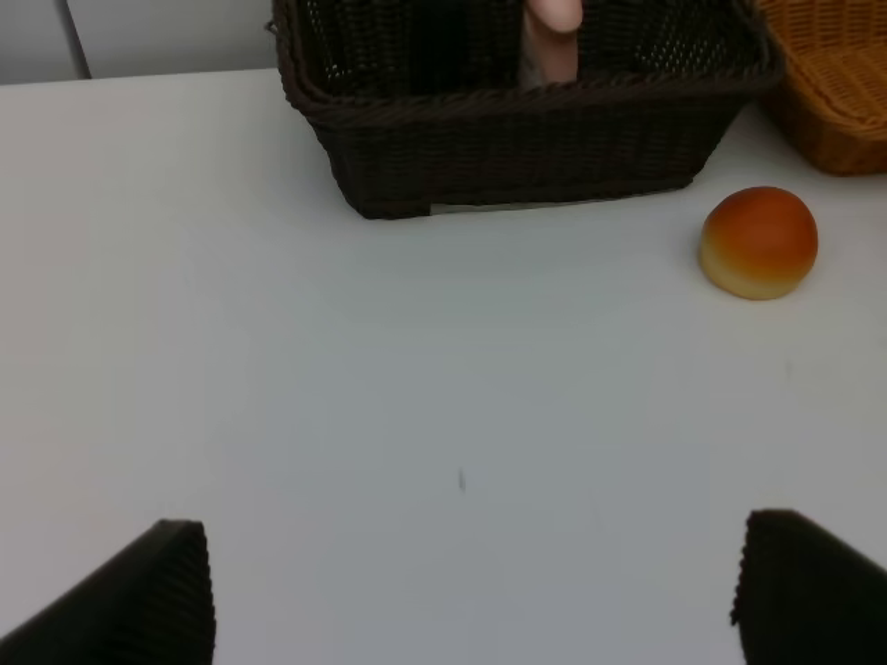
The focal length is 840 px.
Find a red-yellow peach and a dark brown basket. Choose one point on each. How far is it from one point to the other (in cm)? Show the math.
Red-yellow peach: at (757, 245), depth ≈ 48.9 cm
Dark brown basket: at (527, 137), depth ≈ 50.1 cm
Offset across the image ≈ 14.7 cm
Depth offset = 50.1 - 48.9 = 1.2 cm
Total distance = √(offset across the image² + depth offset²) = √(14.7² + 1.2²) = 14.7 cm
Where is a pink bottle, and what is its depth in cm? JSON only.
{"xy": [556, 27], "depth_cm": 52.2}
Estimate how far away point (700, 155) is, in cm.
54.3
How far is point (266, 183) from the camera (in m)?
0.567
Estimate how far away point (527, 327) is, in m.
0.492
